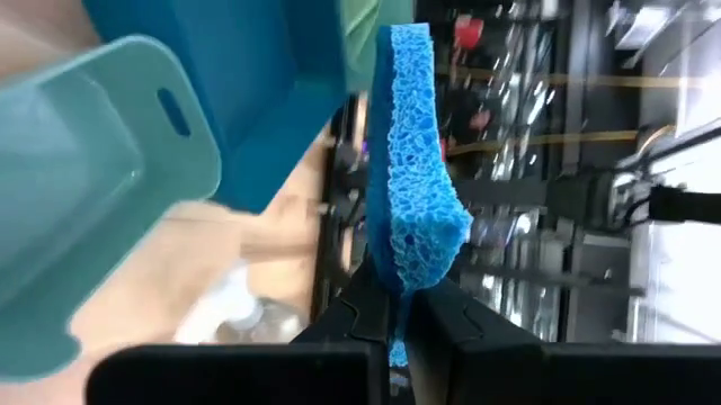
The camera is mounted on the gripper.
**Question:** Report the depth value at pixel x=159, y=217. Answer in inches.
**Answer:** 8.7

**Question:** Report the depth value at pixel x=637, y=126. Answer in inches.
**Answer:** 135.7

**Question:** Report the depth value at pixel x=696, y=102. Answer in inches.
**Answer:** 113.6

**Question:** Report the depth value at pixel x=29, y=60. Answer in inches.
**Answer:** 7.5

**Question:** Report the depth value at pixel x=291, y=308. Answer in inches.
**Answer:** 15.8

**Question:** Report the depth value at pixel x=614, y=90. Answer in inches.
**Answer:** 139.5

